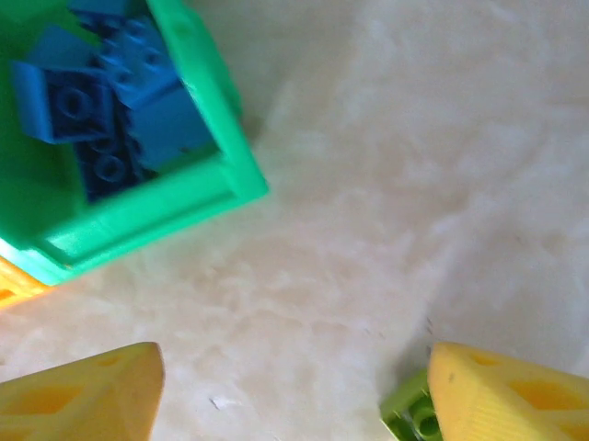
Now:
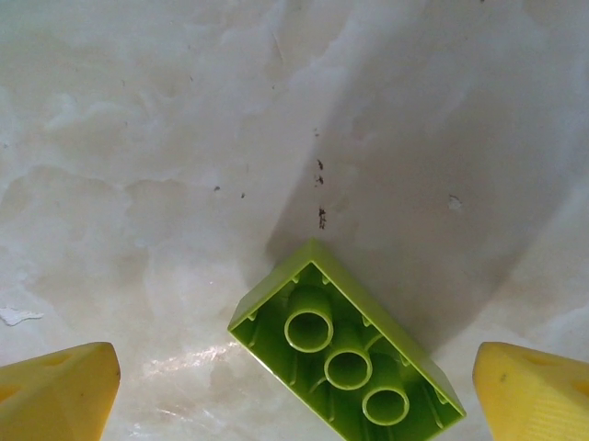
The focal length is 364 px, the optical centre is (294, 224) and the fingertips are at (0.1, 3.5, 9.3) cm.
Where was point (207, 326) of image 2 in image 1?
[350, 420]
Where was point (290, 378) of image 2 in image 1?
out of view
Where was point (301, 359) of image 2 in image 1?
out of view
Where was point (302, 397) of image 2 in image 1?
out of view
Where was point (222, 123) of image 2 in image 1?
[373, 294]
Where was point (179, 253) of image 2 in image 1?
[338, 367]
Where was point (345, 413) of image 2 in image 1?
out of view
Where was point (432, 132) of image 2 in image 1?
[496, 308]
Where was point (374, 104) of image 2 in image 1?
[462, 289]
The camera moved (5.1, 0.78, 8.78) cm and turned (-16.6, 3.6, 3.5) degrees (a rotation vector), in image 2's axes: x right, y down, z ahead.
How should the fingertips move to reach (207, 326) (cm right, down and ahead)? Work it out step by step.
In image 1: (350, 420)
Lens distortion: small
With the camera's turn undone = (350, 420) rotated by (16.6, -3.6, -3.5) degrees = (330, 296)
Parallax in x = 330 − 207 = 123 px
Pixels from centre = 330 − 294 = 36 px
Depth = (focal length × move right − pixels from centre × move ahead) ÷ parallax = (364 × 5.1 − 36 × 8.78) ÷ 123 = (1856.4 − 316.08) ÷ 123 = 1540.32 ÷ 123 = 12.5 cm
Right of the camera = (x − centre x) × depth ÷ focal length = (207 − 294) × 12.5 ÷ 364 = -3.0 cm
Down from the camera = (y − centre y) × depth ÷ focal length = (326 − 224) × 12.5 ÷ 364 = 3.5 cm
Offset = (right, down, depth) − fingertips = (-3.0, 3.5, 12.5) − (0.1, 3.5, 9.3) = (-3.1, 0.0, 3.2) cm
If I closed now, would that point be between the fingertips? no
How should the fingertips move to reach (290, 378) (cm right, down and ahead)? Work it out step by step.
In image 1: out of view, so can't triangulate
Depth ≈ 10.0 cm
Right of the camera = (x − centre x) × depth ÷ focal length = (290 − 294) × 10.0 ÷ 364 = -0.1 cm
Down from the camera = (y − centre y) × depth ÷ focal length = (378 − 224) × 10.0 ÷ 364 = 4.2 cm
Offset = (right, down, depth) − fingertips = (-0.1, 4.2, 10.0) − (0.1, 3.5, 9.3) = (-0.2, 0.7, 0.7) cm
If I closed now, would that point be between the fingertips? yes
